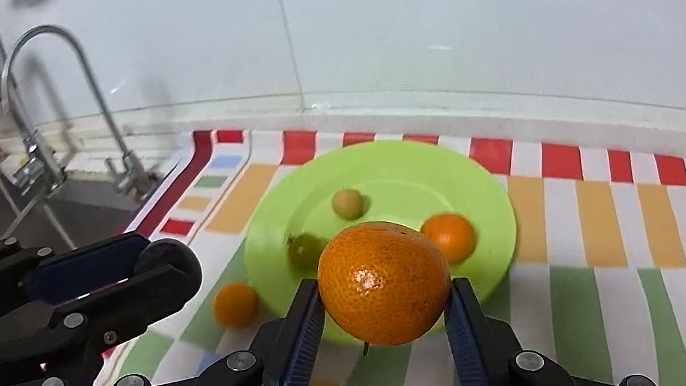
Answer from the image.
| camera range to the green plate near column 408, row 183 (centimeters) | 35.4 |
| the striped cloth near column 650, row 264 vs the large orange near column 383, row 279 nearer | large orange |
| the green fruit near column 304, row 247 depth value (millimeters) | 284 |
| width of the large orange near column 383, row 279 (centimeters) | 3.8 |
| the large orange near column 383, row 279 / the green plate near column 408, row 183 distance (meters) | 0.256 |
